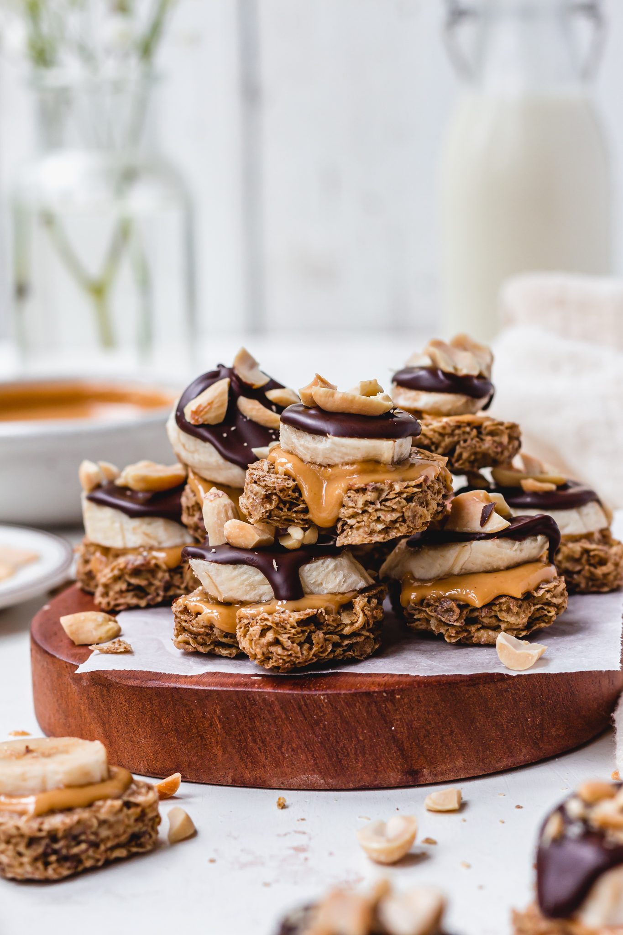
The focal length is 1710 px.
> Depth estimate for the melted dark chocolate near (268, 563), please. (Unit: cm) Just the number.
39.0
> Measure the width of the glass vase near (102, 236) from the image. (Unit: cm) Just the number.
7.7
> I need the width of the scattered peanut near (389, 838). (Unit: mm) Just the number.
9
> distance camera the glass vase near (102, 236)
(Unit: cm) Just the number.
73.9
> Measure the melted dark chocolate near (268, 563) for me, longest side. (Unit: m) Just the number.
0.036
